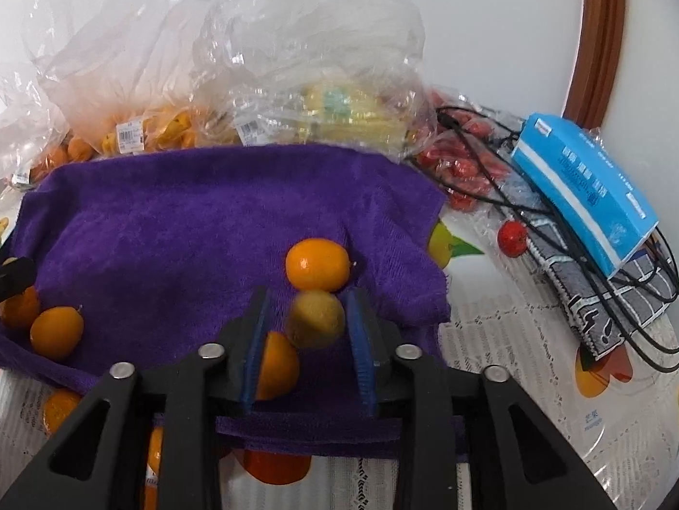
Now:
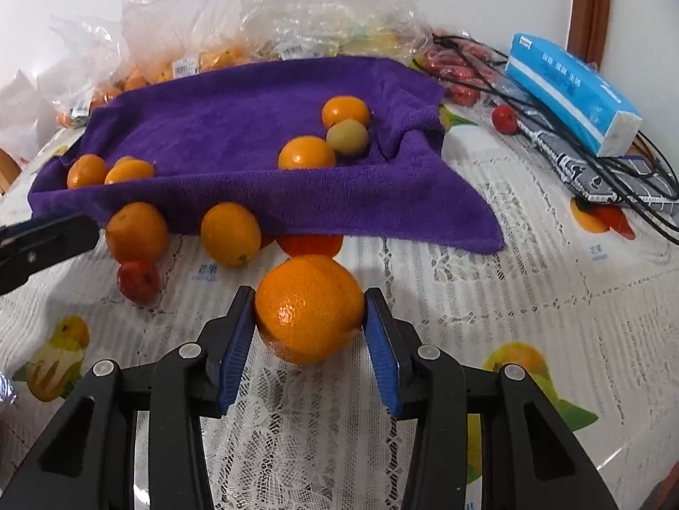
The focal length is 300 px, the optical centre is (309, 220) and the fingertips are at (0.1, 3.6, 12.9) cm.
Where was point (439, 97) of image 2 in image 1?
[437, 211]
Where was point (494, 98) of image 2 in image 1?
[503, 209]
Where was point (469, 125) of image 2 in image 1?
[472, 254]
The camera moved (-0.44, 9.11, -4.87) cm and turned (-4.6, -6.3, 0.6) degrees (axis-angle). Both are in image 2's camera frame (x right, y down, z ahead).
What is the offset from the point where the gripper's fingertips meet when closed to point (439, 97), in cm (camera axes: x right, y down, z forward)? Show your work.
Match in image 1: (437, 211)
Lens distortion: too large to triangulate
Depth ≈ 24.3 cm
Right of the camera ≈ 12.0 cm
Down from the camera ≈ -11.4 cm
Offset = (right, down, depth) - fingertips = (12.0, -11.4, 24.3) - (0.1, 3.6, 12.9) = (11.9, -15.0, 11.4) cm
Between the fingers? no
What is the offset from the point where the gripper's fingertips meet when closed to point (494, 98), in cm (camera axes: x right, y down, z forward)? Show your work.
Match in image 1: (503, 209)
Lens distortion: too large to triangulate
Depth ≈ 23.9 cm
Right of the camera ≈ 18.5 cm
Down from the camera ≈ -12.1 cm
Offset = (right, down, depth) - fingertips = (18.5, -12.1, 23.9) - (0.1, 3.6, 12.9) = (18.4, -15.7, 11.0) cm
Between the fingers? no
